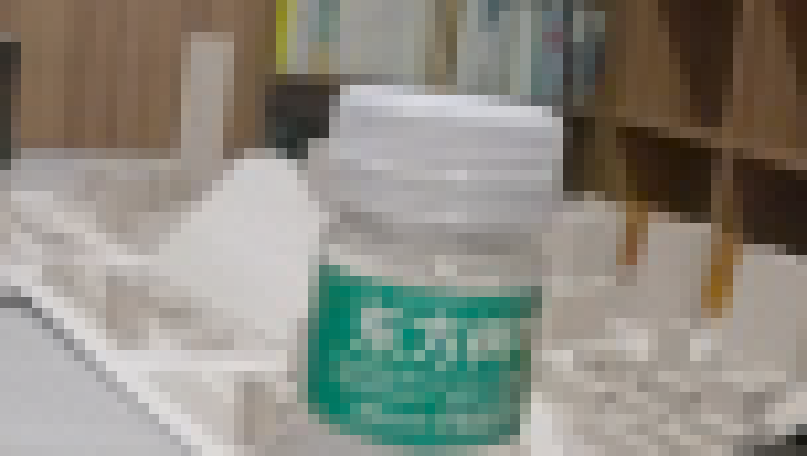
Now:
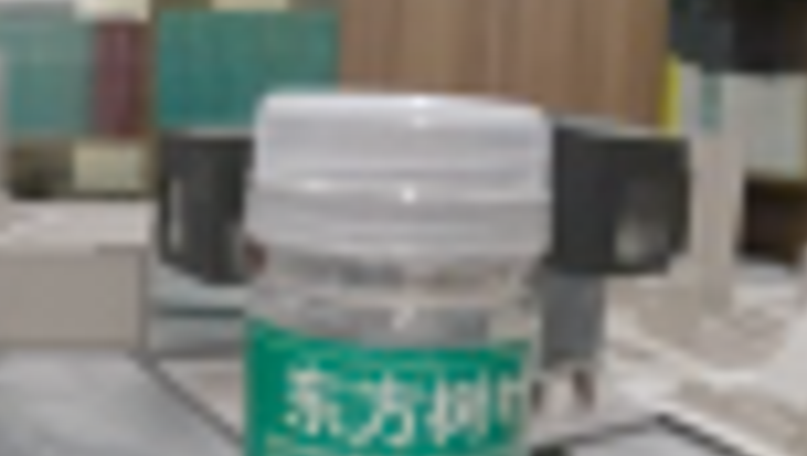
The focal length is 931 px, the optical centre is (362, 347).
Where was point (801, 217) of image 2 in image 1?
hidden
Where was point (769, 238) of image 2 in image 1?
hidden
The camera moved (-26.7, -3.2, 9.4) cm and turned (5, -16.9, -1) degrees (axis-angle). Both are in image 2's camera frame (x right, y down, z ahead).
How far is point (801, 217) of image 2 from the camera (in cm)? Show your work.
Match in image 1: hidden, so can't triangulate
Depth ≈ 224.4 cm
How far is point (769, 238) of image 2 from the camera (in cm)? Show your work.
Match in image 1: hidden, so can't triangulate
Depth ≈ 234.3 cm
